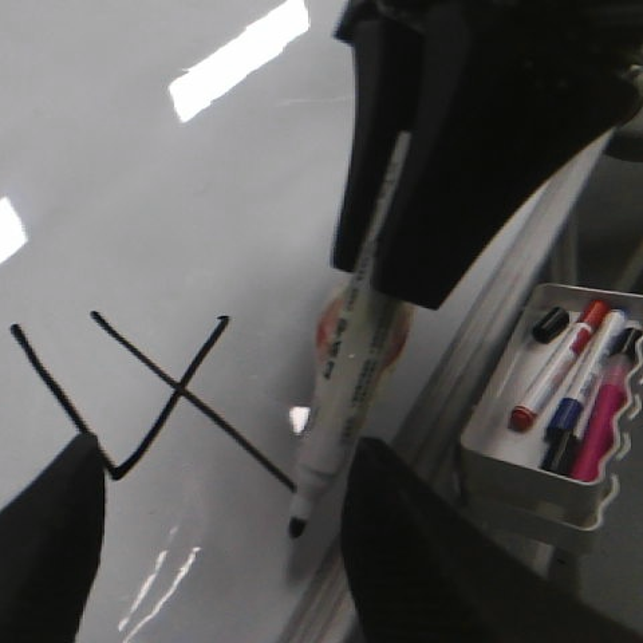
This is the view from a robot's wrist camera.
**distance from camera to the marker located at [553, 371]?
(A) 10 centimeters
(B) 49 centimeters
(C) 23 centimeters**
(B) 49 centimeters

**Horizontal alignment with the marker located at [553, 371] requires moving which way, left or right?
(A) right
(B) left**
(A) right

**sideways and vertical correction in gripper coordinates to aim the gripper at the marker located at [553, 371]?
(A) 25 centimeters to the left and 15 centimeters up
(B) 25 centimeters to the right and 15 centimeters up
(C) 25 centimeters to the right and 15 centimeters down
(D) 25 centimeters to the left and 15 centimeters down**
(C) 25 centimeters to the right and 15 centimeters down

